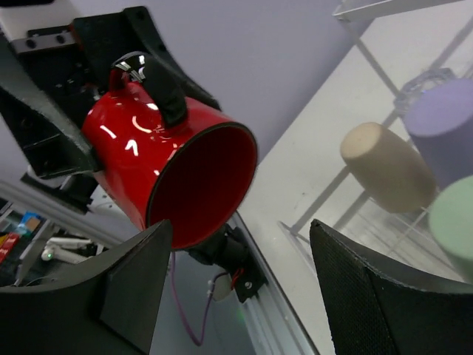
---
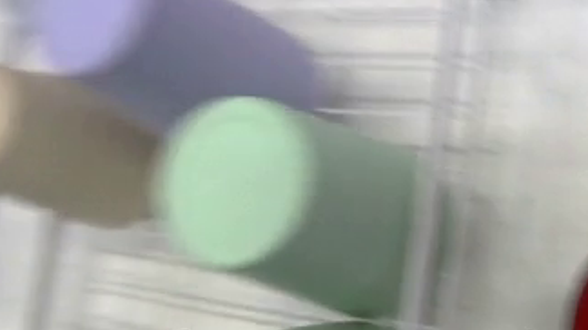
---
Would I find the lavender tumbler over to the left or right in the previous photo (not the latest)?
right
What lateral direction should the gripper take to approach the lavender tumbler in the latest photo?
left
